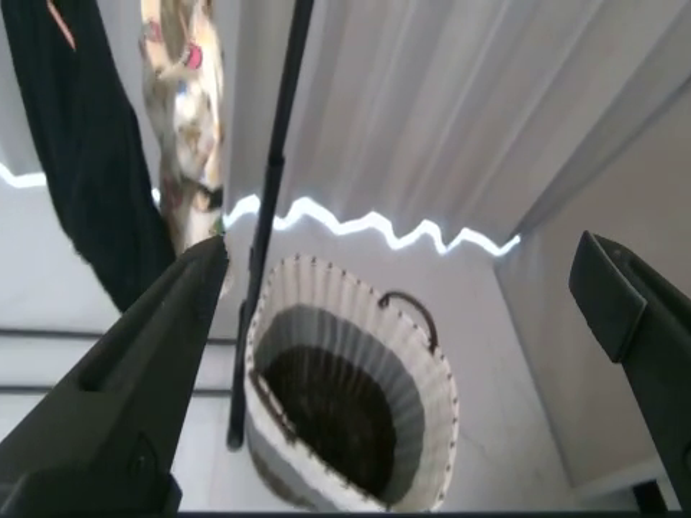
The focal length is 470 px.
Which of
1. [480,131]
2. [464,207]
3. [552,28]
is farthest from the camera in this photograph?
[464,207]

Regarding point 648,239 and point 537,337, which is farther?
point 537,337

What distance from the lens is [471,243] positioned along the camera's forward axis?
67.61 inches

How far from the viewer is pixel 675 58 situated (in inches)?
44.97

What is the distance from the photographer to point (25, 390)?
3.541 ft

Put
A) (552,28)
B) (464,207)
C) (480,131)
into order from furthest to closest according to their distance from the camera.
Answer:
1. (464,207)
2. (480,131)
3. (552,28)

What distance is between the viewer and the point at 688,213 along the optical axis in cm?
108.4

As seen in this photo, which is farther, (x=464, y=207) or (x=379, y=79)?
(x=464, y=207)

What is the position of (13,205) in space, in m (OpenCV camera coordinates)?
(-0.930, -0.152, 1.328)

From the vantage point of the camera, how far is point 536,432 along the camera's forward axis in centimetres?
134.2

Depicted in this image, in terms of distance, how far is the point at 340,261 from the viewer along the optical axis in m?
1.53

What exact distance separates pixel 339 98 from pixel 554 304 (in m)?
0.91

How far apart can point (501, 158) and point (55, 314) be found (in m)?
1.32

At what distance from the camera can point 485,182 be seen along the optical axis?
1.50 metres

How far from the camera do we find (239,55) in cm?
113.5

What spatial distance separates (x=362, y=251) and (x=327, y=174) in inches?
11.24

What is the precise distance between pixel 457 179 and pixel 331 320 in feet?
2.29

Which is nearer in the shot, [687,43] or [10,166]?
[687,43]

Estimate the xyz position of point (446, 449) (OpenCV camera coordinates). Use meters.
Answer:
(0.179, 0.334, 0.801)

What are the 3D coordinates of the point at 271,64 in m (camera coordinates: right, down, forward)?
(-0.181, -0.483, 1.150)

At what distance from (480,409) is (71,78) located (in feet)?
4.14

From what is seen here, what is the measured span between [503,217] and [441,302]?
0.39m

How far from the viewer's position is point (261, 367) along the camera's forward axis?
105.5 centimetres
